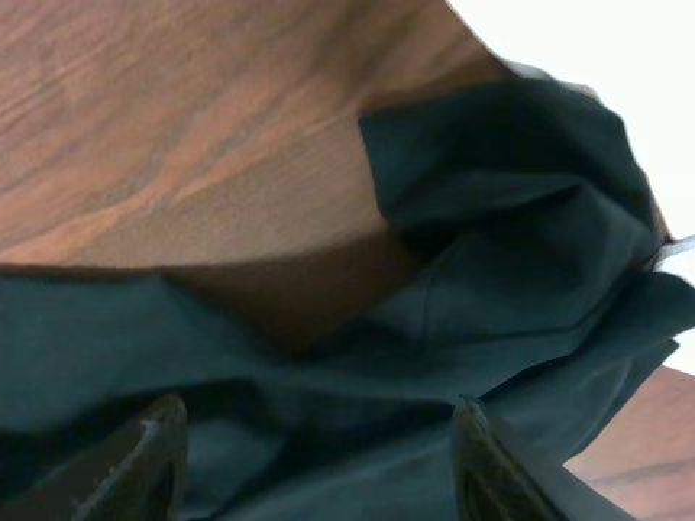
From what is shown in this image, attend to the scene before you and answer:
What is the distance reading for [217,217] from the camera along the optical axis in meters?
0.233

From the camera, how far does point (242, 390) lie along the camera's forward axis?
24.1cm

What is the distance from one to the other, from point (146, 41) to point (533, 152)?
0.193 m

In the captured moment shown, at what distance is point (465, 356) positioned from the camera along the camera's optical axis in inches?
8.32

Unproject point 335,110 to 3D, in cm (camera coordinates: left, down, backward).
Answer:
(0.6, -7.2, -22.4)

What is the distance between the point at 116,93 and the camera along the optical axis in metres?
0.231

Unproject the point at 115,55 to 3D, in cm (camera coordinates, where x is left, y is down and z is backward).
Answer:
(11.7, -10.3, -22.9)

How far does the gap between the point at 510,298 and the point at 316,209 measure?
9.7 centimetres

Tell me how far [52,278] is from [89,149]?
0.237ft

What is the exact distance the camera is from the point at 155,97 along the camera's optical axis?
22.9 cm

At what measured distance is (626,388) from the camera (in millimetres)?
220

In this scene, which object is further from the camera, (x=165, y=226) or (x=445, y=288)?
(x=165, y=226)

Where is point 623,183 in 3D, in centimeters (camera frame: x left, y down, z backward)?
(-12.0, -3.4, -21.1)

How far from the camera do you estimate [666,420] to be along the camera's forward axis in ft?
0.749

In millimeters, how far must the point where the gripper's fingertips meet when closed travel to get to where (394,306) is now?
128

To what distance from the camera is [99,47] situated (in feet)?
0.751

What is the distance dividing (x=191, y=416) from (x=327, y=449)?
0.240 feet

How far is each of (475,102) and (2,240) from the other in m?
0.255

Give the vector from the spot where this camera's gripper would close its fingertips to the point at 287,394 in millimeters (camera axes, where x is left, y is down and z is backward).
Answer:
(25, 34, -143)

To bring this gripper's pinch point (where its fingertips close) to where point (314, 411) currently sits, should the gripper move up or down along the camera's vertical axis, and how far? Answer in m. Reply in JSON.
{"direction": "down", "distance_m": 0.042}

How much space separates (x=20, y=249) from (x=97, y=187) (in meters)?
0.057

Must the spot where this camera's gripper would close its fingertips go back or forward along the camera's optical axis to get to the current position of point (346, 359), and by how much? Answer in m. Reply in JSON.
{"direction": "forward", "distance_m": 0.132}

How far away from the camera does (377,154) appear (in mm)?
224

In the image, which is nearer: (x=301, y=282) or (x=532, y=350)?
(x=532, y=350)

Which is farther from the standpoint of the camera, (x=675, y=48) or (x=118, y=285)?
(x=118, y=285)
